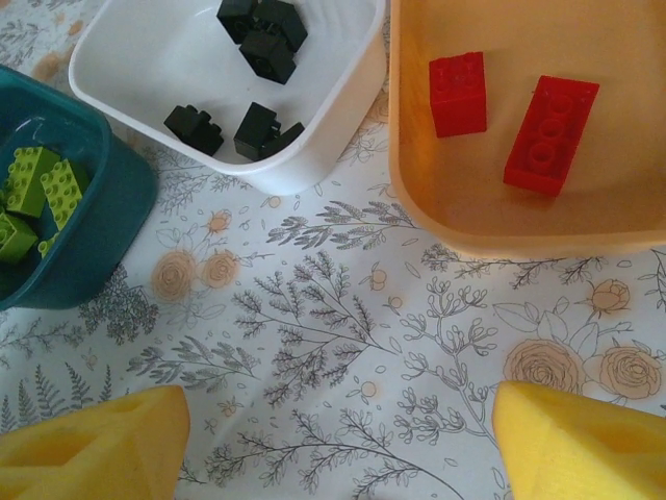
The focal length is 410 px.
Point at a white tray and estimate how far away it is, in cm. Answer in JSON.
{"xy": [343, 94], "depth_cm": 24.2}
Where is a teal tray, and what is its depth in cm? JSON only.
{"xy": [105, 223], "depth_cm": 29.5}
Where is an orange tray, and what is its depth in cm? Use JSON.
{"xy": [624, 223], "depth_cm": 22.3}
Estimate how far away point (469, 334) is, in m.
0.236
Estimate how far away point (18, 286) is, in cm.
33.4
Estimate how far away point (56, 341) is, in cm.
33.0
